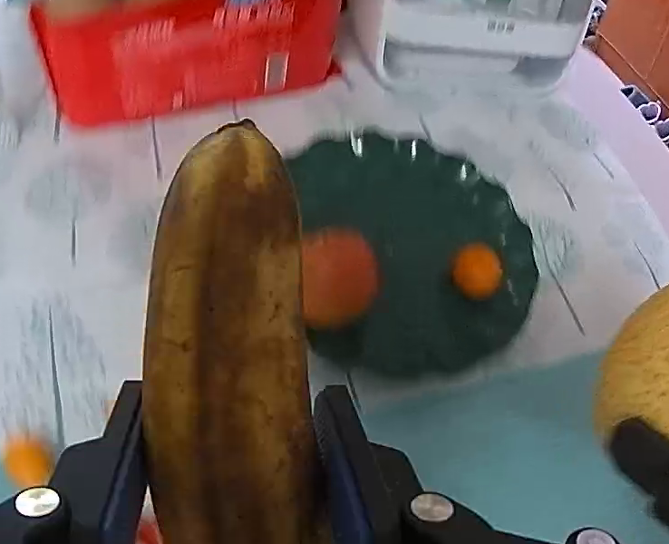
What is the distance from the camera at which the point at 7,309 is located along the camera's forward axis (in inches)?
14.88

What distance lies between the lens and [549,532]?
0.34 metres

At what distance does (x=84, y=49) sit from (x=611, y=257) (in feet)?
1.66

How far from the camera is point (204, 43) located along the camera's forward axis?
449mm

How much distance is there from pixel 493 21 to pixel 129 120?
37.1cm

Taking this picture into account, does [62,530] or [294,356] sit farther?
[294,356]

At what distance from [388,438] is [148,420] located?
0.979 feet

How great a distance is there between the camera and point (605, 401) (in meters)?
0.15

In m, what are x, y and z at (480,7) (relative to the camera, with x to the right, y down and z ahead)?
(0.153, -0.253, 0.492)

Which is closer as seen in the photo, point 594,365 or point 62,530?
point 62,530

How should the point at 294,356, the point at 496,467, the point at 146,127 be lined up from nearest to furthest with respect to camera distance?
the point at 294,356 < the point at 496,467 < the point at 146,127

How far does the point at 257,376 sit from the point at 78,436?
0.30 meters

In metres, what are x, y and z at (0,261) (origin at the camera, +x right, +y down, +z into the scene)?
(-0.273, -0.008, 0.401)

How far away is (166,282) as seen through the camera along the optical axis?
0.09 m

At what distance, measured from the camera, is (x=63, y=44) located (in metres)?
0.39

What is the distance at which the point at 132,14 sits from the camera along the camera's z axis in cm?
39.2

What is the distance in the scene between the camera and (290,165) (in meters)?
0.46

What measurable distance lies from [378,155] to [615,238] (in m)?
0.25

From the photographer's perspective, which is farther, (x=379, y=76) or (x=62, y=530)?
(x=379, y=76)

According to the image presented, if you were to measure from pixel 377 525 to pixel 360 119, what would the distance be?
1.655 feet

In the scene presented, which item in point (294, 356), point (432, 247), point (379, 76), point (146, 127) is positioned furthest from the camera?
point (379, 76)

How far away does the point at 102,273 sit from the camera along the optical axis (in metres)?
0.41

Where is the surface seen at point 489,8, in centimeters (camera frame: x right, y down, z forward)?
(16.2, -25.4, 49.4)
